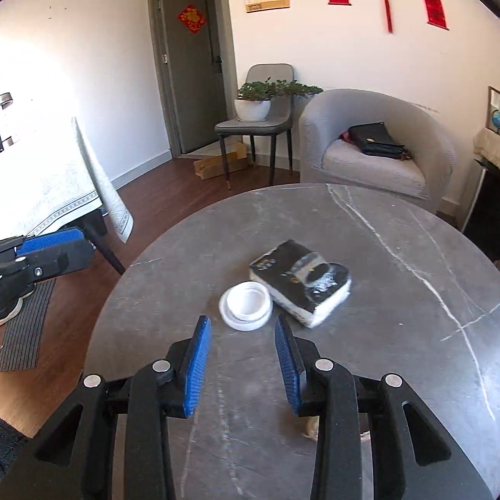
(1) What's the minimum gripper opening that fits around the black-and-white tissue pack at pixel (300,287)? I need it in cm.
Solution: 5.2 cm.
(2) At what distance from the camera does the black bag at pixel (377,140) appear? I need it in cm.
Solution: 92.0 cm.
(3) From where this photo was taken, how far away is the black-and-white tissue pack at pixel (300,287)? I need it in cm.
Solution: 17.2 cm.
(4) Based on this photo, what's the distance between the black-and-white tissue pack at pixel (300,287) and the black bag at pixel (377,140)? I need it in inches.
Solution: 45.3 in.
